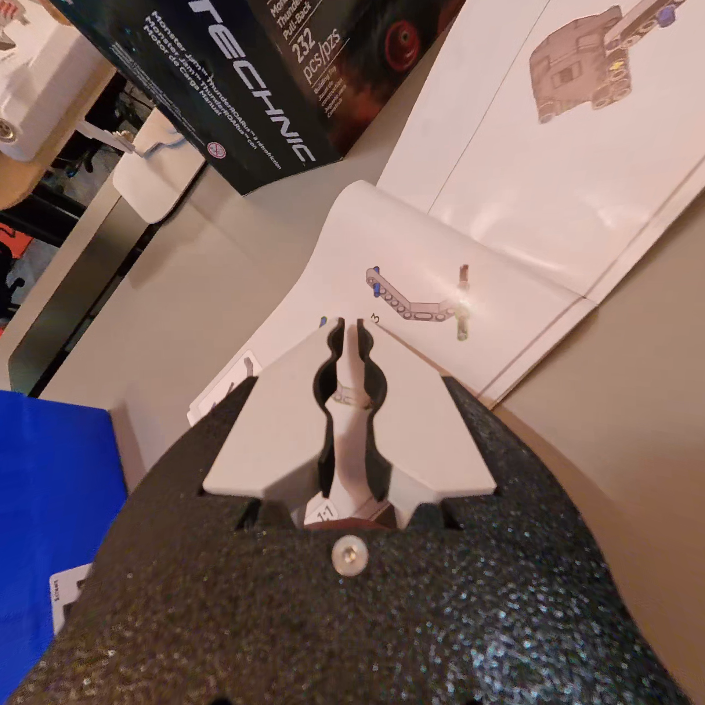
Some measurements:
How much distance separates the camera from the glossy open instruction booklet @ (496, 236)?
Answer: 13.2 centimeters
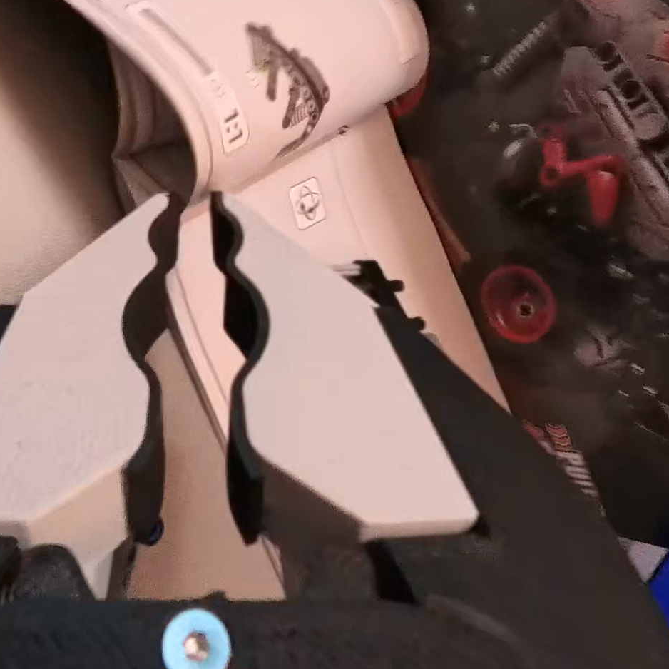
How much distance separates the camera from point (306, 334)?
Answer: 9.1 centimeters
